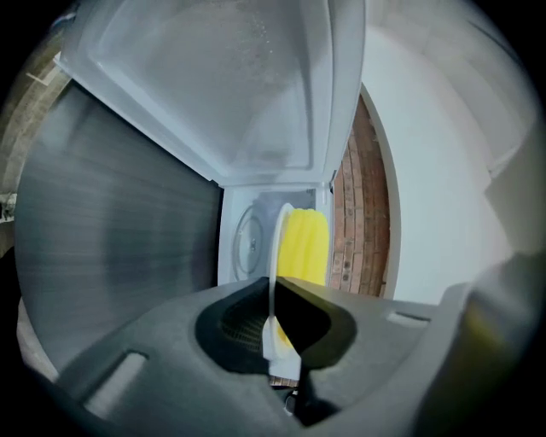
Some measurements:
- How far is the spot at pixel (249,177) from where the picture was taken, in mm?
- About 236 mm from the camera.
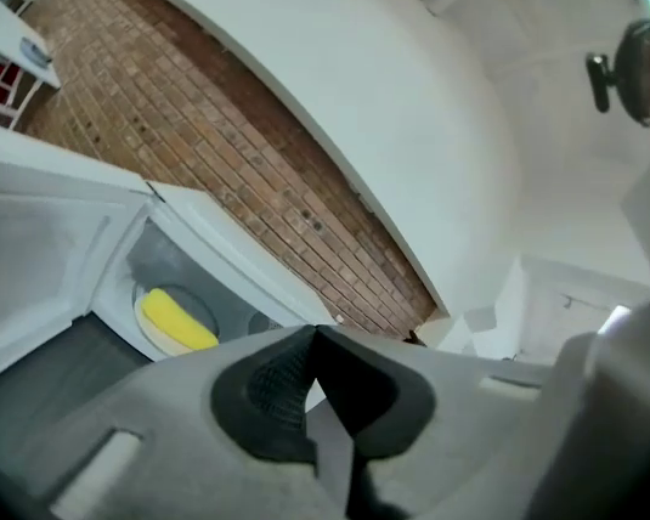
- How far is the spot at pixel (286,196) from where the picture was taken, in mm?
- About 679 mm from the camera.
